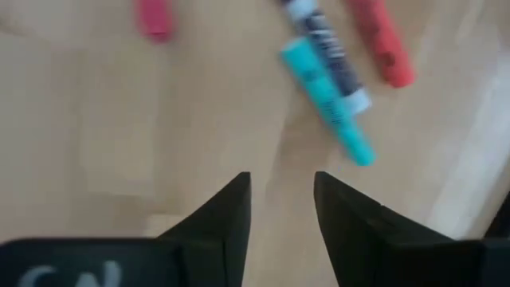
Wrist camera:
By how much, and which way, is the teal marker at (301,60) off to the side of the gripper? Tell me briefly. For the teal marker: 0.020 m right.
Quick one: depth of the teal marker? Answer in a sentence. Its depth is about 0.170 m.
